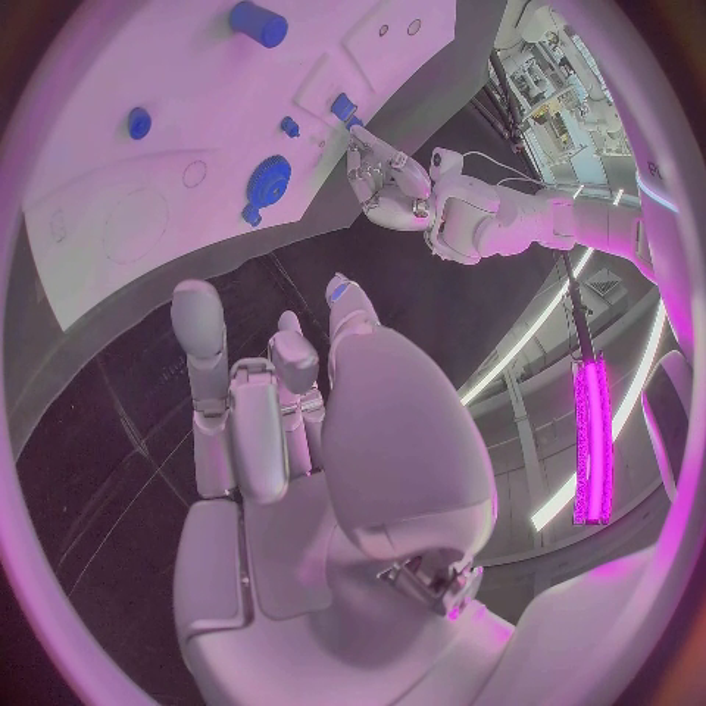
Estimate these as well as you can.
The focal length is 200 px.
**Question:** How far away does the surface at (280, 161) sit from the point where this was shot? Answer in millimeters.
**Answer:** About 180 mm

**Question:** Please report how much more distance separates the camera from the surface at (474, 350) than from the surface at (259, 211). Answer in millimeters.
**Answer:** About 854 mm

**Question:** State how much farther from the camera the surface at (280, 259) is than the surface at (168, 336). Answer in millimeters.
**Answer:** About 414 mm

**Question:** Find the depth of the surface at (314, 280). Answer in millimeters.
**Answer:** About 972 mm

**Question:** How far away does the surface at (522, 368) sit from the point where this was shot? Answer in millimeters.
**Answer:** About 2046 mm

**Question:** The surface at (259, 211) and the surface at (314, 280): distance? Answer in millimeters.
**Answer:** About 743 mm

